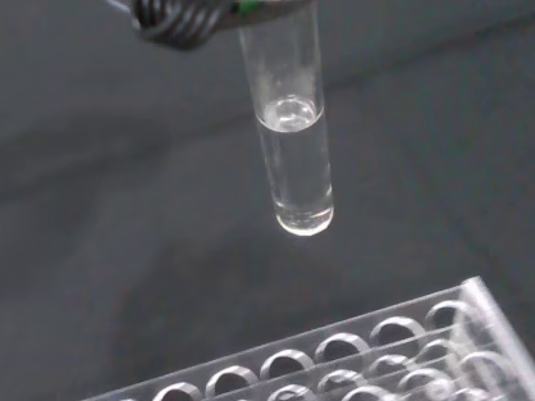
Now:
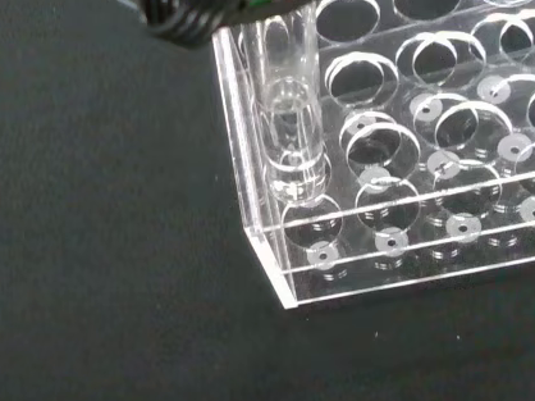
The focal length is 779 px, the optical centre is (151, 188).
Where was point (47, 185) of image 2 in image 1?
out of view
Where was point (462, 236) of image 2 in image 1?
out of view
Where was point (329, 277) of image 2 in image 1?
out of view
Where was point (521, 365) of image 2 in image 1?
out of view
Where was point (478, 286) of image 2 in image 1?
out of view
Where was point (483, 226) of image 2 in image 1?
out of view
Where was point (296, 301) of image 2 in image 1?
out of view
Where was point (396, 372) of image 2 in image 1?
out of view
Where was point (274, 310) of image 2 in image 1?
out of view
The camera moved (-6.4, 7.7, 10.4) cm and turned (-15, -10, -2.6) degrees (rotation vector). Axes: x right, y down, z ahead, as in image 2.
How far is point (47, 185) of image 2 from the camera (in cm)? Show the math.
Same point in image 1: out of view, so can't triangulate
Depth: about 33.8 cm
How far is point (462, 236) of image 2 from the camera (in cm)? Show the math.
Same point in image 1: out of view, so can't triangulate
Depth: about 27.7 cm
